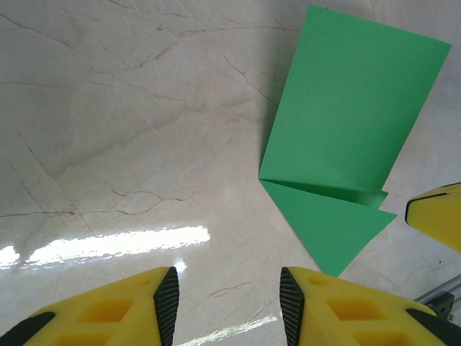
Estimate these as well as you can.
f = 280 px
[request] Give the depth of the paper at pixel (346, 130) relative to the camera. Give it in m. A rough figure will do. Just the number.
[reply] 0.17
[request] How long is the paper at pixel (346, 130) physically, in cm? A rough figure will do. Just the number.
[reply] 16
